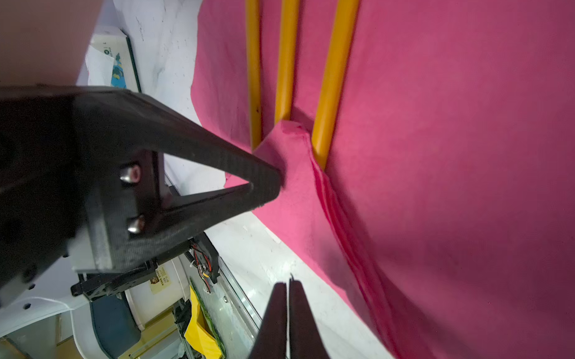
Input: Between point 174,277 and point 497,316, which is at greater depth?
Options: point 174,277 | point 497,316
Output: point 174,277
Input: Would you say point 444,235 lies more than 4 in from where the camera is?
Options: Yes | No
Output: No
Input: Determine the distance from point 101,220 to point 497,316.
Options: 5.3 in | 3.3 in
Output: 5.3 in
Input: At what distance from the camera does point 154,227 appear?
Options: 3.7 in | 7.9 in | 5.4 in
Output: 3.7 in
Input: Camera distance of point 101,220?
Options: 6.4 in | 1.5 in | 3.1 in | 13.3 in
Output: 3.1 in
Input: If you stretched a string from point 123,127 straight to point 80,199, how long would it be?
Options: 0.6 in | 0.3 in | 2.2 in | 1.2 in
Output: 1.2 in
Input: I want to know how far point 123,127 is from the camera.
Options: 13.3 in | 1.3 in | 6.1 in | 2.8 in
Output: 2.8 in
